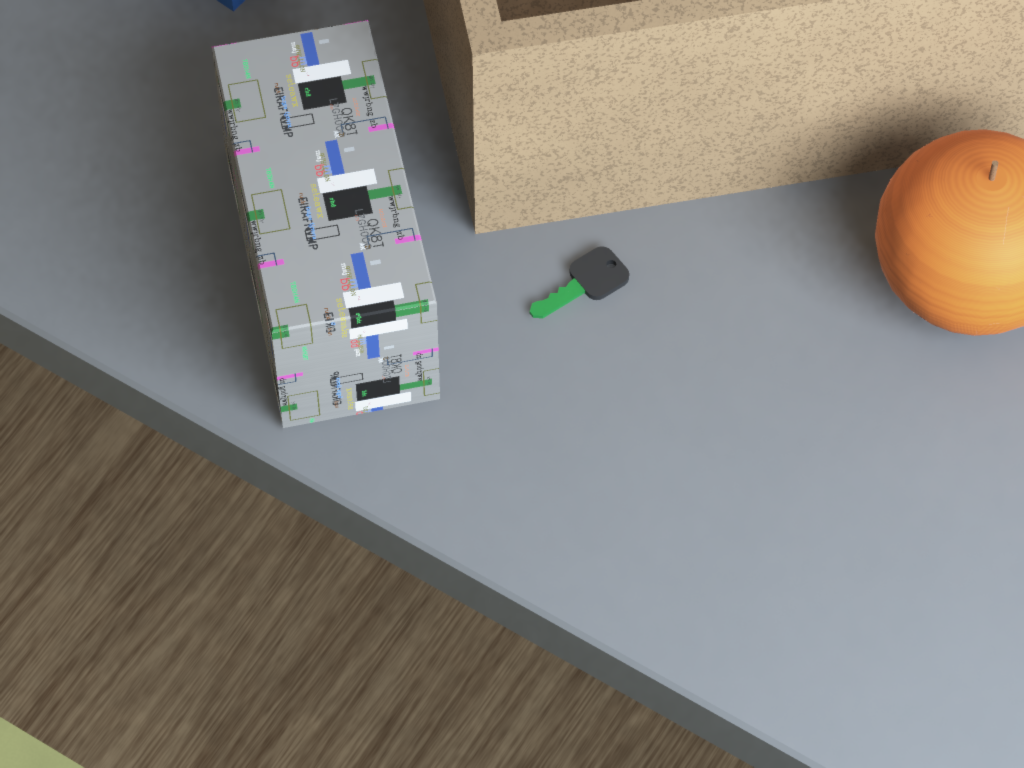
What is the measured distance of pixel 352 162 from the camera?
4.008ft

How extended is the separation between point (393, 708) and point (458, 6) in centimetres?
76.2

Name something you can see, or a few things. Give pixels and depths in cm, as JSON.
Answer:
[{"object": "key", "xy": [586, 281], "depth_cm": 127.6}]

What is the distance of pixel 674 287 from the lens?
4.192 feet

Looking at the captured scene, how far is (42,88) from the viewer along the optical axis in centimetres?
132.8

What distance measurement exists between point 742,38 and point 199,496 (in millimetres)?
831

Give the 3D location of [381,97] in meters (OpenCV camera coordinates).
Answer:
(-0.051, -0.112, 1.238)

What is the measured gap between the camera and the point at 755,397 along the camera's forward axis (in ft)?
4.105

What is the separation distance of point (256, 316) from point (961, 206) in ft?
0.927

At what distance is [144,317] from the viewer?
127.0 centimetres

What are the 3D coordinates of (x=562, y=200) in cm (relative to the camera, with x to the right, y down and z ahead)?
(2.0, -7.4, 128.2)

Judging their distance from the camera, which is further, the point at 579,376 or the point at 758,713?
the point at 579,376

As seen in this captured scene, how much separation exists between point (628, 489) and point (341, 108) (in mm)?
185

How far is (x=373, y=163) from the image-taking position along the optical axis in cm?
122.2

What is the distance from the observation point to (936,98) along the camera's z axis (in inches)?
50.04

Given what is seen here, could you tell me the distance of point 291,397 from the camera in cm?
122.5
